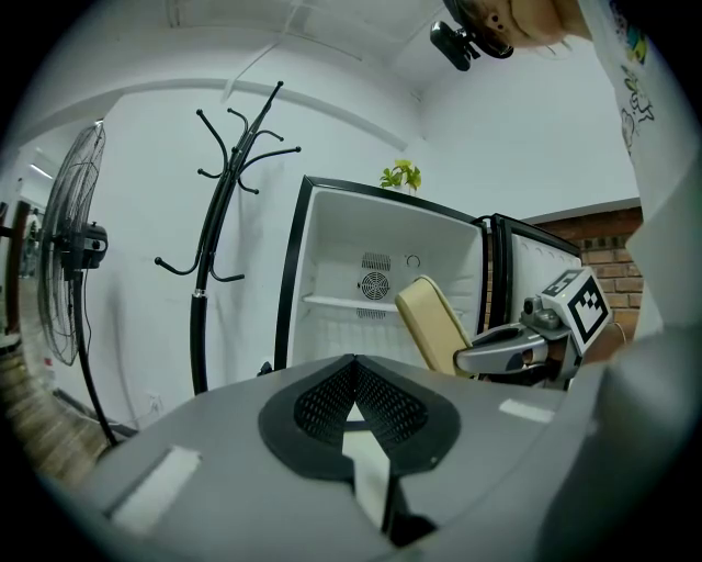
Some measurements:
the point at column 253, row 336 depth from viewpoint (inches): 23.5
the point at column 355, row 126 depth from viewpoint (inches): 33.9
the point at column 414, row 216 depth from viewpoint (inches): 12.5
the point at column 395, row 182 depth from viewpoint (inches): 15.0
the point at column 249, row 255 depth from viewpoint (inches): 24.2
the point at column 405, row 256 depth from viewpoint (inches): 20.0
